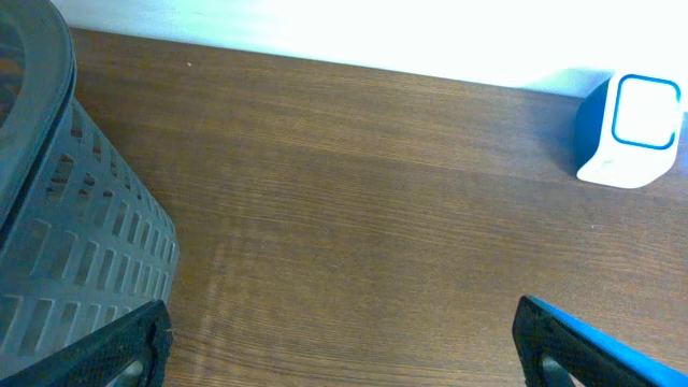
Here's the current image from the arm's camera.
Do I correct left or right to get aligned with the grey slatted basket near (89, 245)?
left
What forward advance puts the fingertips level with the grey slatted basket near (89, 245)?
approximately 114 millimeters
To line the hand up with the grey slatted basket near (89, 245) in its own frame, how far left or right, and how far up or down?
163 millimeters left and 55 millimeters down
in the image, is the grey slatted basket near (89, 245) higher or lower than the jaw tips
higher
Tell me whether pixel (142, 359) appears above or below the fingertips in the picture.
below
